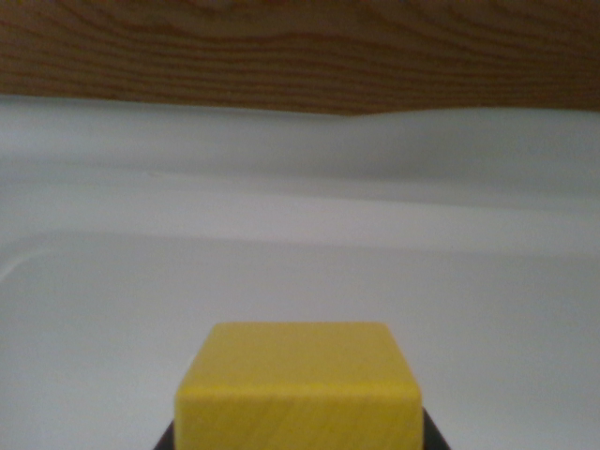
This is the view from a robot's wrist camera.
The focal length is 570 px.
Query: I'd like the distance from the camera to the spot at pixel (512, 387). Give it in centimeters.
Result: about 29.9cm
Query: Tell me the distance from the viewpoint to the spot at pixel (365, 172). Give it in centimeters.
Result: about 17.5cm
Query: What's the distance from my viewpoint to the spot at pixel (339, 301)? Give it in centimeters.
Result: about 29.2cm
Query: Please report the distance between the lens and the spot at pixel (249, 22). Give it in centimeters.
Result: about 28.0cm
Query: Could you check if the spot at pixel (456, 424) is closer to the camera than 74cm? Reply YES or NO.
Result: YES
